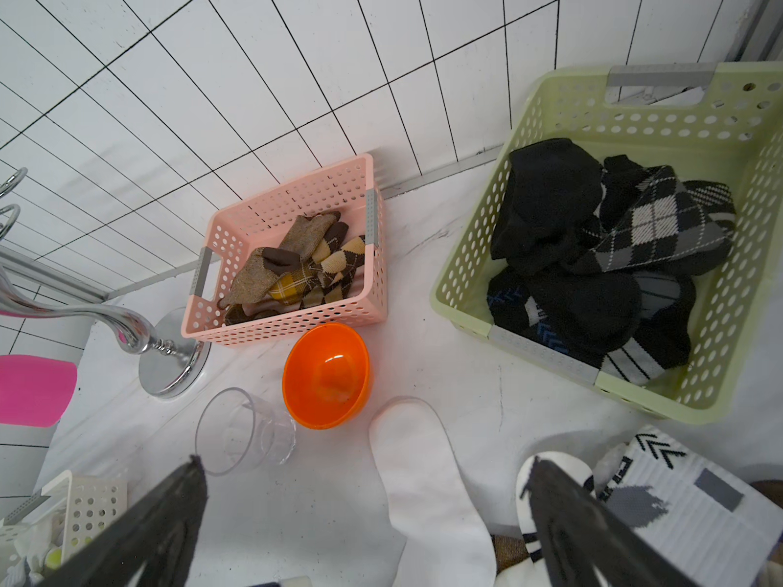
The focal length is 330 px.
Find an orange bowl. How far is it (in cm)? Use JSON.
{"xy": [327, 372], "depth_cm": 40.5}
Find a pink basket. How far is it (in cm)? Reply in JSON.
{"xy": [252, 225], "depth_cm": 56.8}
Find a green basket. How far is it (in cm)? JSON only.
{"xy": [735, 139], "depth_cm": 31.6}
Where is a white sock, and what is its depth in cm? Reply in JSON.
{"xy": [448, 557], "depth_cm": 30.0}
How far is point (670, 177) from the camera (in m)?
0.292
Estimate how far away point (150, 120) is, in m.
0.441
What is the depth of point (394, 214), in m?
0.491
